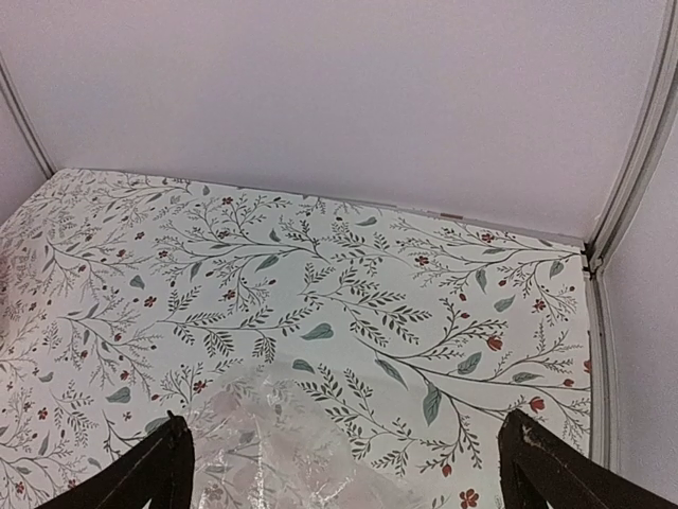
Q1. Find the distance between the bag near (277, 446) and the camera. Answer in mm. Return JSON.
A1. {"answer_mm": 274}

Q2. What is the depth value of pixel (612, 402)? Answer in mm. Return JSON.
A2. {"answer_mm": 265}

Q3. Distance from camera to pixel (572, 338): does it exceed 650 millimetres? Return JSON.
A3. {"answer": false}

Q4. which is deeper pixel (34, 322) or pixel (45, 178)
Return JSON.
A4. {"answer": "pixel (45, 178)"}

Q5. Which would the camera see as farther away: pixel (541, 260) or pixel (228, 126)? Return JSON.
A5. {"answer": "pixel (228, 126)"}

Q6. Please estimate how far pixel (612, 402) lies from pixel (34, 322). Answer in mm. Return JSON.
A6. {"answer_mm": 723}

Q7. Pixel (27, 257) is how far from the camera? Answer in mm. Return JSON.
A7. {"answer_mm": 489}

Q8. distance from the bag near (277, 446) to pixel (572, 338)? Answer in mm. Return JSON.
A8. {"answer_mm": 303}

